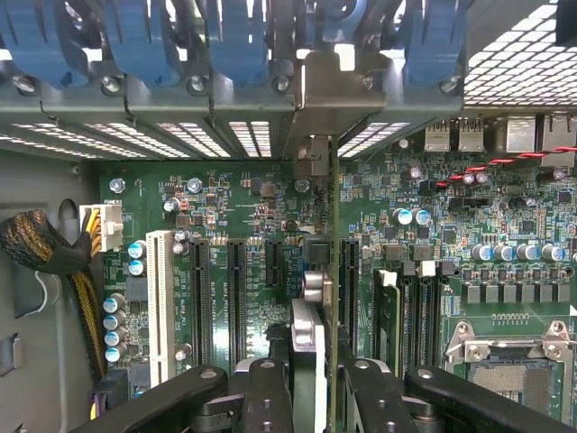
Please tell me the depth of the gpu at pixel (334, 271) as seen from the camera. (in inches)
approx. 5.0 inches
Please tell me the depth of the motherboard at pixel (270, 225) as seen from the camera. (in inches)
approx. 7.8 inches
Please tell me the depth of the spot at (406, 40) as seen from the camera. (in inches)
approx. 3.0 inches
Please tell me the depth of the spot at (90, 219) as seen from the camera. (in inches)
approx. 6.5 inches
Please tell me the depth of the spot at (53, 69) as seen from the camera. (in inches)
approx. 2.9 inches
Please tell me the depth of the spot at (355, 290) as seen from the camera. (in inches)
approx. 7.7 inches
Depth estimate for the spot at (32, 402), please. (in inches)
approx. 6.0 inches
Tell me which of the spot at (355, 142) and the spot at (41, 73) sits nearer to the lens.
the spot at (41, 73)
